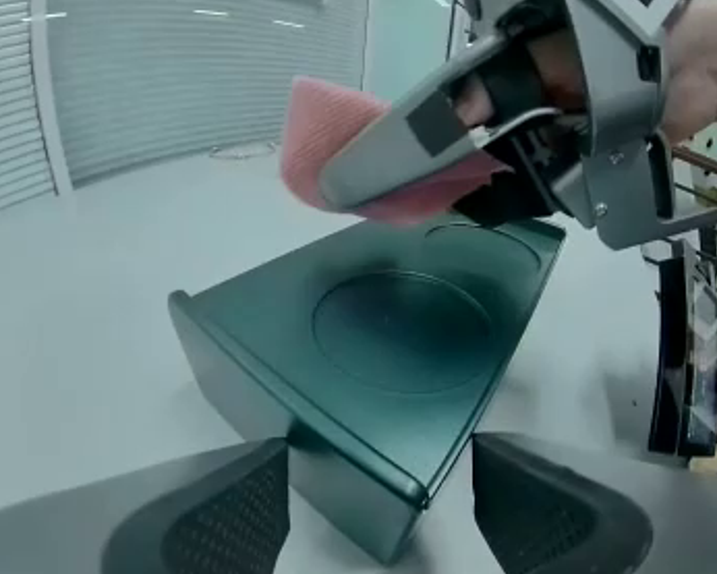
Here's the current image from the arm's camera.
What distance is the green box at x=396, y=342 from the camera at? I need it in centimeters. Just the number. 12.6
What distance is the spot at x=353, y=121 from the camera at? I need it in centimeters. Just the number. 13.1
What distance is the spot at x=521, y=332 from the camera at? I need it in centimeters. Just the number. 13.1
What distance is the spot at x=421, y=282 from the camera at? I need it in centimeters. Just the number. 16.2
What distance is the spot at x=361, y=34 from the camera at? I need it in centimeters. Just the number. 99.9
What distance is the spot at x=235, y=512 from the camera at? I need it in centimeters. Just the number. 5.8
